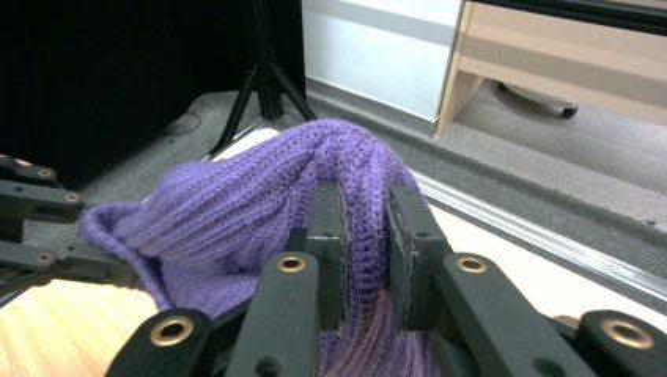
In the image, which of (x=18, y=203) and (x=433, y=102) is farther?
(x=433, y=102)

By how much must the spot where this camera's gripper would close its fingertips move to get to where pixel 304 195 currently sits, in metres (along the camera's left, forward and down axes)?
(0.019, 0.009, -0.004)

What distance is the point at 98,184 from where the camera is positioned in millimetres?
1461

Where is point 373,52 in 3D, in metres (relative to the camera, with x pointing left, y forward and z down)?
(-0.175, 1.466, -0.583)

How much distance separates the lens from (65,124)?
126.3 centimetres

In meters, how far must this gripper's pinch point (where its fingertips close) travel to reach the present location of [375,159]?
0.017

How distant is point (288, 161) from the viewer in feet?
0.401

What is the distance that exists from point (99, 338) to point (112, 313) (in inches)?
1.15

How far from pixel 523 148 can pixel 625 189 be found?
1.247ft

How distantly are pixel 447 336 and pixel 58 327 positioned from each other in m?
0.492

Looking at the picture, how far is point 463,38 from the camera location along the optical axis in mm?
1225

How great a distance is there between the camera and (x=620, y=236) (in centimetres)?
114.8

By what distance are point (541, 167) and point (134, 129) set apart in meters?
1.736

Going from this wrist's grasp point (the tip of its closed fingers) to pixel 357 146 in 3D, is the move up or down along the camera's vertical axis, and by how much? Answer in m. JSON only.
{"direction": "up", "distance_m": 0.021}

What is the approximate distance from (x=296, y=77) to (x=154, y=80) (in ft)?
2.011

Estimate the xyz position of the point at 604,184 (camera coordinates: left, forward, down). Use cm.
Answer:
(-103.9, 129.5, -1.4)

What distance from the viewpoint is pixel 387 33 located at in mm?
1373

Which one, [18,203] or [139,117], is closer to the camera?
[18,203]

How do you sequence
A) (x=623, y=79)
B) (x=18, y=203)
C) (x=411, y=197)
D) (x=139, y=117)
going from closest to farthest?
(x=411, y=197) < (x=18, y=203) < (x=623, y=79) < (x=139, y=117)

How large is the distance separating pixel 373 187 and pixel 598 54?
1.280 metres

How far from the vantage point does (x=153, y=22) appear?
1353mm

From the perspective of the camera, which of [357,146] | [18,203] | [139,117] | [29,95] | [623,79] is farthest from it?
[139,117]

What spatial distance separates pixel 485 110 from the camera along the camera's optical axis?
165.3 cm

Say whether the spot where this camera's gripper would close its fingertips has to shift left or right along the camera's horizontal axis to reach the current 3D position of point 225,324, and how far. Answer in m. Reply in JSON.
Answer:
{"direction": "left", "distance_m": 0.029}

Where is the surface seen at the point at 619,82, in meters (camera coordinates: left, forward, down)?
(-0.875, 1.038, -0.324)

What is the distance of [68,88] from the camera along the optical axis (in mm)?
1219

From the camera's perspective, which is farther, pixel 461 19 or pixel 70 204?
pixel 461 19
